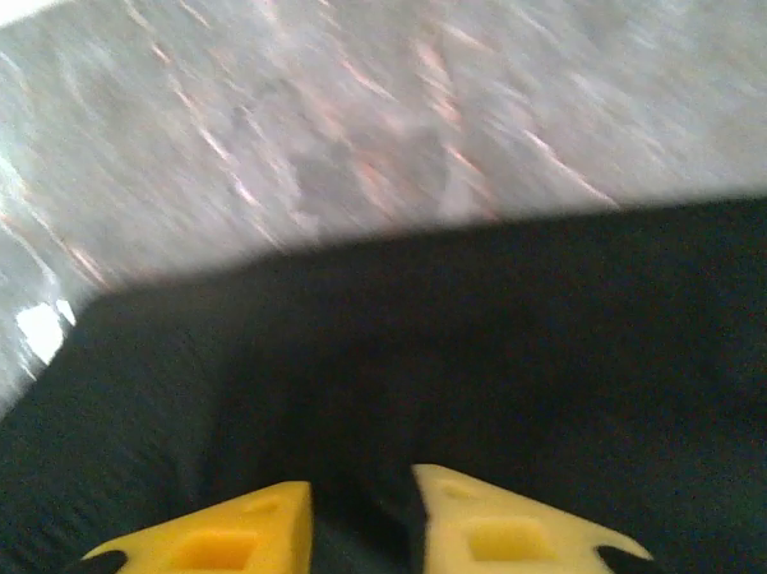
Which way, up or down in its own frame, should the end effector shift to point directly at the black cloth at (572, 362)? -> Up.
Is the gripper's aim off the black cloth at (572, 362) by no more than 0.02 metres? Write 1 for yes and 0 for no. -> 0
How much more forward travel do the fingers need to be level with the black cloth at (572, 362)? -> 0.009 metres.
